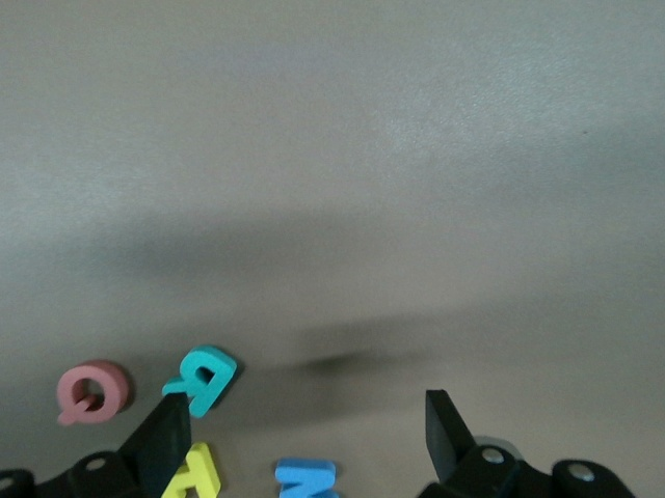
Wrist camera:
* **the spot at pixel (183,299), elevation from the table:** 0.0 cm.
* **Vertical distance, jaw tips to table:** 4.4 cm.
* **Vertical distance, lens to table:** 19.6 cm.
